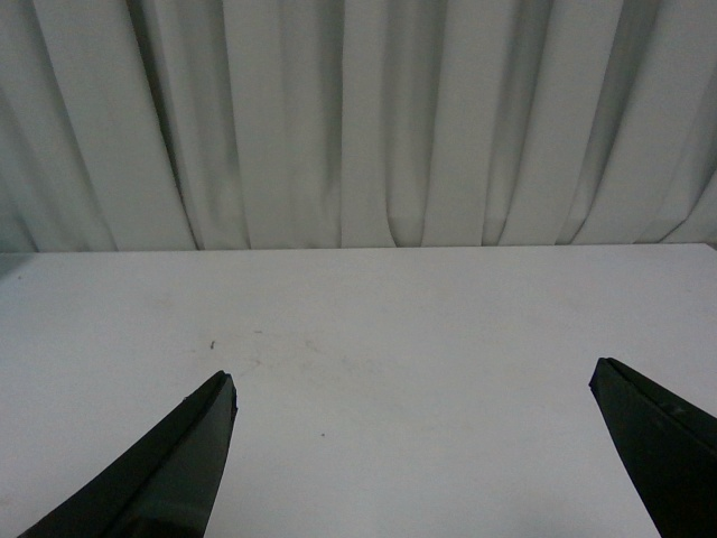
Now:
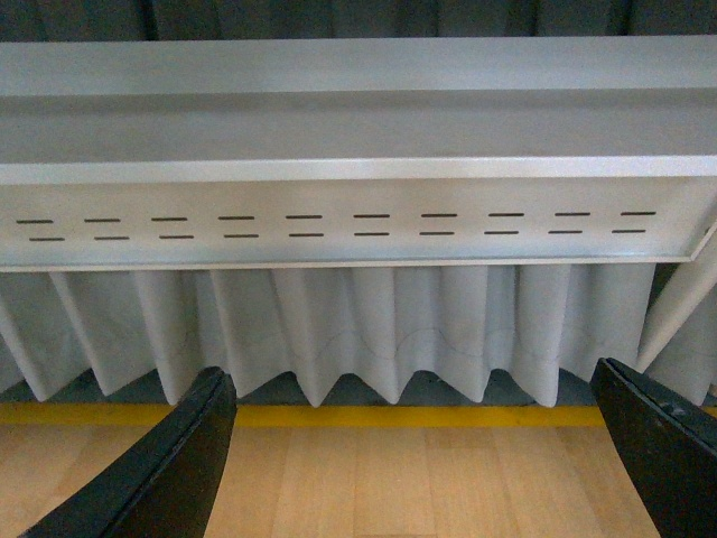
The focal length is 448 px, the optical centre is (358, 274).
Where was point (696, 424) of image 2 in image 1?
on the gripper
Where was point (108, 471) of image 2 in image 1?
on the gripper
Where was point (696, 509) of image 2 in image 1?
on the gripper
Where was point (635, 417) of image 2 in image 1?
on the gripper
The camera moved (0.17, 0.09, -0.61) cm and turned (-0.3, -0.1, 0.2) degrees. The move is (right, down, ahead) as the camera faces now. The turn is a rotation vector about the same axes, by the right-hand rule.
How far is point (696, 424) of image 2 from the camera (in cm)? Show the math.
Same point in image 1: it moves with the camera, so can't triangulate
Depth by eye ≈ 7.5 cm
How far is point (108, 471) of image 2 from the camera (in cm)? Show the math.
Same point in image 1: it moves with the camera, so can't triangulate
Depth by eye ≈ 6.8 cm
